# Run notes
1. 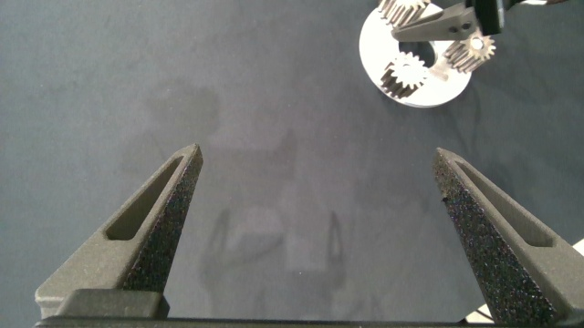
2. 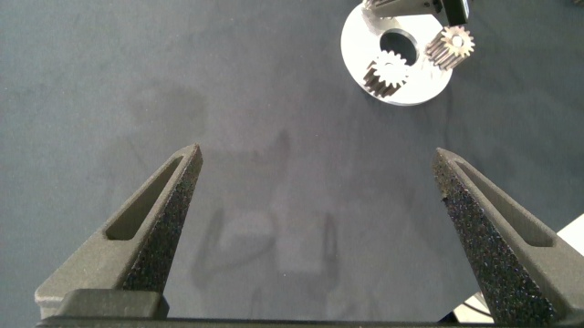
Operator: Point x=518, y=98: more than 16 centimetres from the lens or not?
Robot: Yep
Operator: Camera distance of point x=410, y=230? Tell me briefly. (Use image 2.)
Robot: 27.7 centimetres or so.
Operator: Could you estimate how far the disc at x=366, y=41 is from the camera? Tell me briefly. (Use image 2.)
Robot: The depth is 29.0 centimetres.
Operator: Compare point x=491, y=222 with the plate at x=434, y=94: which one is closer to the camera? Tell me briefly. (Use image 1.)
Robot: Point x=491, y=222 is closer to the camera.
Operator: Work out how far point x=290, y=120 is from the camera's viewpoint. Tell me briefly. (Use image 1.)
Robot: Its depth is about 28.0 centimetres.
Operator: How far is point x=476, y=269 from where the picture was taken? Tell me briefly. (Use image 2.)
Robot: Its depth is about 9.3 centimetres.
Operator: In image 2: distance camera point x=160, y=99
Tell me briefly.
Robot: About 25.8 centimetres.
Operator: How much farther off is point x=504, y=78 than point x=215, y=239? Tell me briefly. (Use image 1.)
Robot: 8.5 centimetres more distance.
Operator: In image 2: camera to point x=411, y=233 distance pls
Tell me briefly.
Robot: Around 27.7 centimetres.
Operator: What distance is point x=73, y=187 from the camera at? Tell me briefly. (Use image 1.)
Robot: Around 23.8 centimetres.
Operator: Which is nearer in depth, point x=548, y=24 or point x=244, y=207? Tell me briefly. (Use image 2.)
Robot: Point x=244, y=207, it seems.
